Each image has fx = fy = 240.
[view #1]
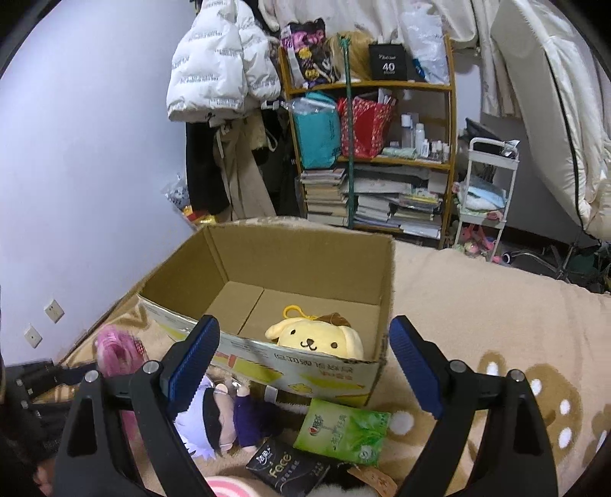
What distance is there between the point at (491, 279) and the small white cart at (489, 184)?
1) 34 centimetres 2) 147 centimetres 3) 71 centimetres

3) 71 centimetres

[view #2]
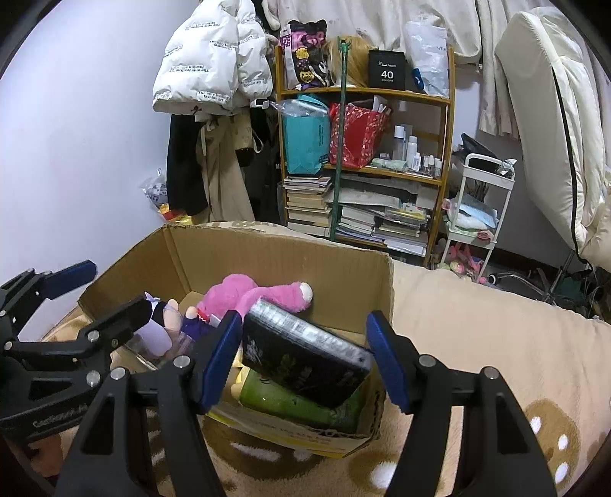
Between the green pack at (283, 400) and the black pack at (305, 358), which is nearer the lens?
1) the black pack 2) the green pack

1) the black pack

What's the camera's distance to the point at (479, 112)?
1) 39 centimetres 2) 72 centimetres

2) 72 centimetres

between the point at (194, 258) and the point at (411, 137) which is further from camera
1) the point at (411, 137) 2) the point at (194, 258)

1) the point at (411, 137)

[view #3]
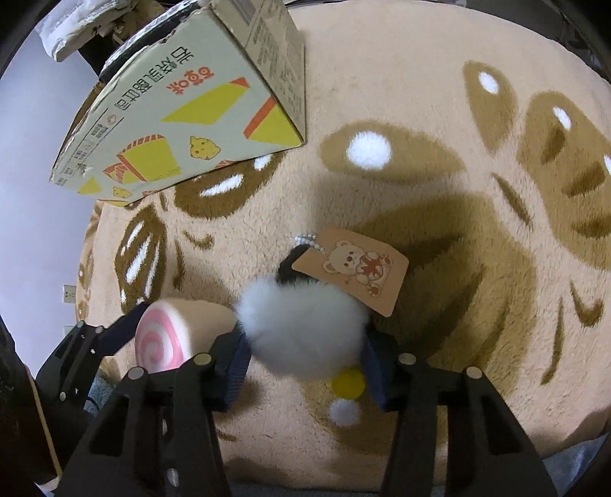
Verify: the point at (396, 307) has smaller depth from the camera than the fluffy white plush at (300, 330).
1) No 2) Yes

1) No

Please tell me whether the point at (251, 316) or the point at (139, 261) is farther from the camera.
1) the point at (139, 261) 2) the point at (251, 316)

1) the point at (139, 261)

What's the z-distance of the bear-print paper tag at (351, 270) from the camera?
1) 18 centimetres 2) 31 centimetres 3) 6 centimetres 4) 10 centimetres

4) 10 centimetres

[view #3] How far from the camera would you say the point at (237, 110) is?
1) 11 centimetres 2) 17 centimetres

1) 11 centimetres

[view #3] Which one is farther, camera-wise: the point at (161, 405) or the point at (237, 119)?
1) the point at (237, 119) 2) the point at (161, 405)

1) the point at (237, 119)

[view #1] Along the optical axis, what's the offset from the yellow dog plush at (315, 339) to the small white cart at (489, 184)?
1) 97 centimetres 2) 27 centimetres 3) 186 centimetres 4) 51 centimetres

4) 51 centimetres

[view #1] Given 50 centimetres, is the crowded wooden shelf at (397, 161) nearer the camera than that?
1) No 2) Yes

1) No

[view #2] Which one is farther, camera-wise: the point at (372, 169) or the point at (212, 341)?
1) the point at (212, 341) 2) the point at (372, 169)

2) the point at (372, 169)

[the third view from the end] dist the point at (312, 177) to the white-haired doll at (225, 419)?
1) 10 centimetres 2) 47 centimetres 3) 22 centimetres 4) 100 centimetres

4) 100 centimetres

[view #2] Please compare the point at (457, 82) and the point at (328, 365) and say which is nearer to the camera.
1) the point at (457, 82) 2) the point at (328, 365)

2) the point at (328, 365)

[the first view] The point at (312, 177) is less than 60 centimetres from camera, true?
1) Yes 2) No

2) No

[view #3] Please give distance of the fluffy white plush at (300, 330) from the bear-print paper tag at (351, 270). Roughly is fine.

3 centimetres

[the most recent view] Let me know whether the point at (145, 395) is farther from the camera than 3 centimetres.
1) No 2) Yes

2) Yes

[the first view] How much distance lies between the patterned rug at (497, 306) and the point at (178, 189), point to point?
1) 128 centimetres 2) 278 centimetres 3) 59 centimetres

1) 128 centimetres

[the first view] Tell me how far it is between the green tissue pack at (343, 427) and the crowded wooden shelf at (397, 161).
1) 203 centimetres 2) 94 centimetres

2) 94 centimetres

